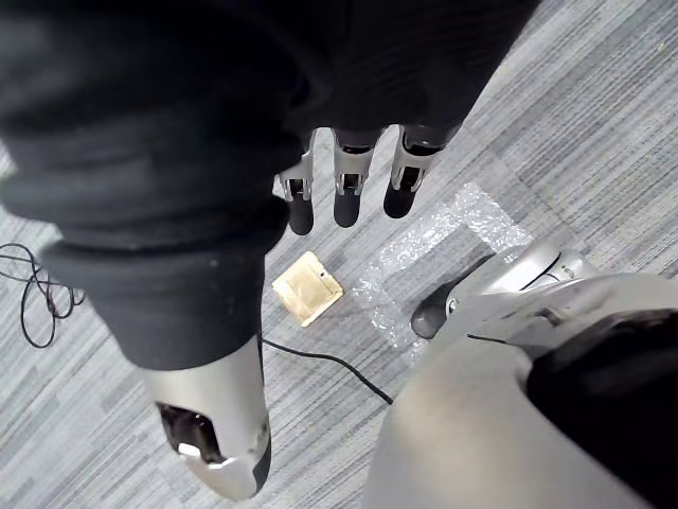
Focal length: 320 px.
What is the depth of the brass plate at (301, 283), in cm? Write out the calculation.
Physical span: about 10.2 cm
Endpoints: (288, 268), (324, 309)
Span in the image = sqrt((324 - 288)^2 + (309 - 268)^2) = 55 px
Depth = focal length * physical span / span in the image = 320 * 10.2 / 55 = 59.3 cm
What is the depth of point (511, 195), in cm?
50.8
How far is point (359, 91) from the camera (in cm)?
6.8
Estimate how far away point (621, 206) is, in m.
0.474
